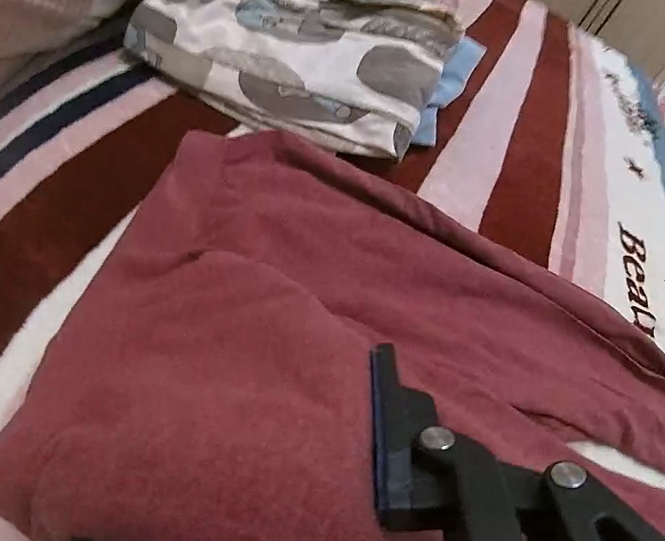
Input: Could you work out the distance between the point at [621, 289] and the point at [503, 232] (cm)?
Output: Best guess: 15.8 cm.
Input: Depth to the point at [503, 232], please. In cm, please.
Output: About 34.7 cm from the camera.
Input: From the camera, how far is the point at [424, 363] (cm)?
Output: That's 24.8 cm.
Input: How far off is the point at [435, 374] from whoever took this picture (cm)?
Output: Maybe 24.5 cm.
Input: What depth does the camera see the point at [573, 441] at (cm)?
Output: About 25.0 cm from the camera.
Input: What is the distance between the camera and the point at [457, 364] (cm)?
Output: I'd say 25.4 cm.
Input: What's the camera depth reading for the point at [621, 289] (cm)?
Output: Looks like 36.2 cm.
